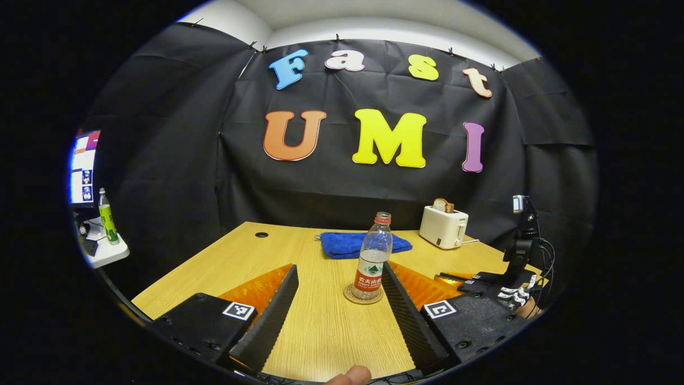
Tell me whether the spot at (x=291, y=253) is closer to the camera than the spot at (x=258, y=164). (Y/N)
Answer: Y
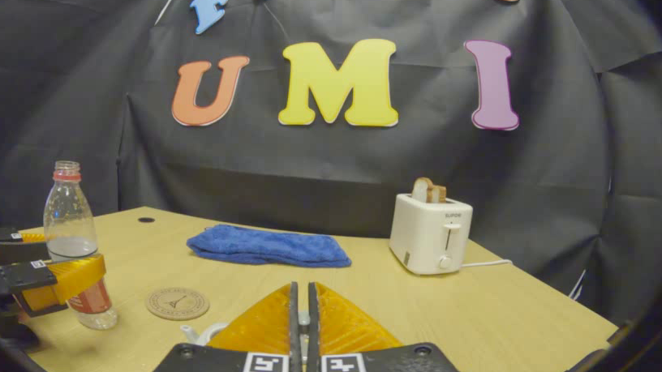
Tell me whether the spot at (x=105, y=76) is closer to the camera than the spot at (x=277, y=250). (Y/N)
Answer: N
